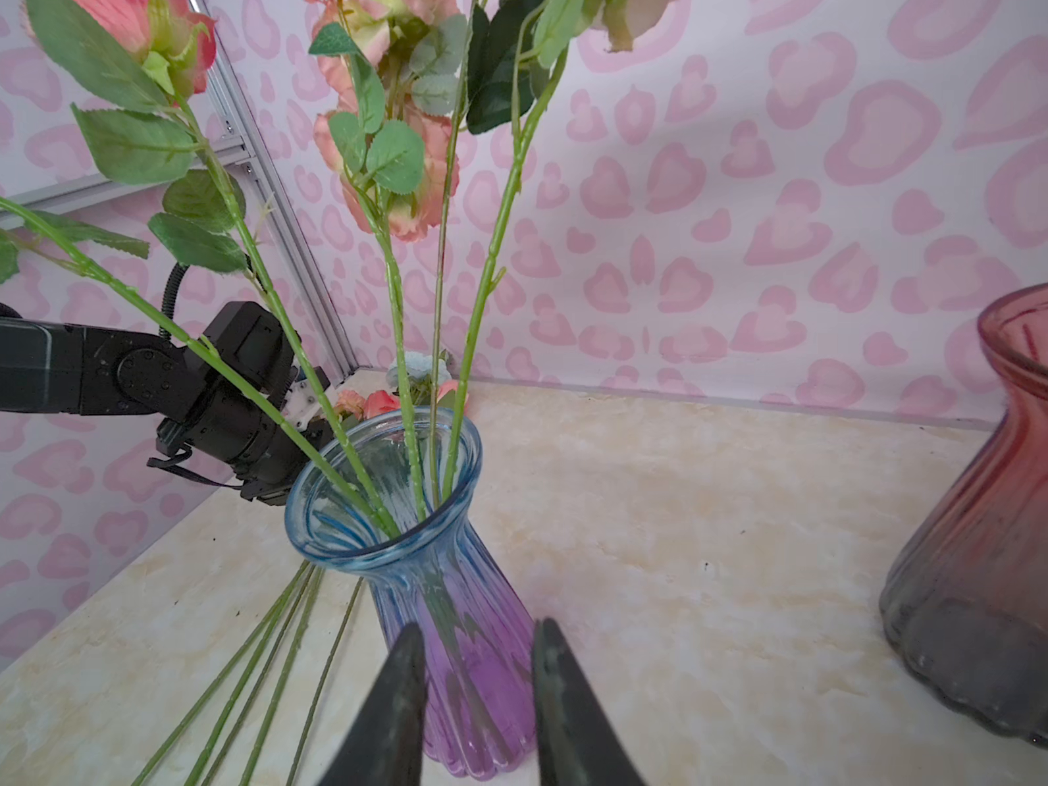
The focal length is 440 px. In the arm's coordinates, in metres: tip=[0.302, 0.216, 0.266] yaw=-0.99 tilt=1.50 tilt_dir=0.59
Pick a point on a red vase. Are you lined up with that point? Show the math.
Red vase: at (995, 600)
Spot straight below the gripper: below the image
Error right in the image ≈ 0.225 m
Error up in the image ≈ 0.081 m
Image right, in the arm's axes = (cos(yaw), sin(yaw)) = (cos(-0.99), sin(-0.99)) = (0.549, -0.836)
Image up, in the arm's axes = (-sin(yaw), cos(yaw)) = (0.836, 0.549)
Move = error right × image right + error up × image up = 0.225 × (0.549, -0.836) + 0.081 × (0.836, 0.549) = (0.191, -0.144) m
Goal = tip + move = (0.302, 0.216) + (0.191, -0.144) = (0.493, 0.072) m
Length of the move = √(0.191² + (-0.144)²) = 0.239 m
Lined up (within 0.02 m)? 0.239 ≥ 0.02, so no
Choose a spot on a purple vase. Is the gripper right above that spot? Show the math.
Purple vase: at (490, 740)
Spot straight below the gripper: below the image
Error right in the image ≈ -0.052 m
Error up in the image ≈ 0.082 m
Image right, in the arm's axes = (cos(yaw), sin(yaw)) = (cos(-0.99), sin(-0.99)) = (0.549, -0.836)
Image up, in the arm's axes = (-sin(yaw), cos(yaw)) = (0.836, 0.549)
Move = error right × image right + error up × image up = -0.052 × (0.549, -0.836) + 0.082 × (0.836, 0.549) = (0.040, 0.088) m
Goal = tip + move = (0.302, 0.216) + (0.040, 0.088) = (0.342, 0.304) m
Length of the move = √(0.040² + 0.088²) = 0.097 m
Lined up (within 0.02 m)? 0.097 ≥ 0.02, so no
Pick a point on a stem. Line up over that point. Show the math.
Stem: at (561, 63)
Spot straight below the gripper: below the image
Error right in the image ≈ 0.065 m
Error up in the image ≈ 0.161 m
Image right, in the arm's axes = (cos(yaw), sin(yaw)) = (cos(-0.99), sin(-0.99)) = (0.549, -0.836)
Image up, in the arm's axes = (-sin(yaw), cos(yaw)) = (0.836, 0.549)
Move = error right × image right + error up × image up = 0.065 × (0.549, -0.836) + 0.161 × (0.836, 0.549) = (0.170, 0.034) m
Goal = tip + move = (0.302, 0.216) + (0.170, 0.034) = (0.472, 0.250) m
Length of the move = √(0.170² + 0.034²) = 0.173 m
Lined up before the move (within 0.02 m)? 0.173 ≥ 0.02, so no
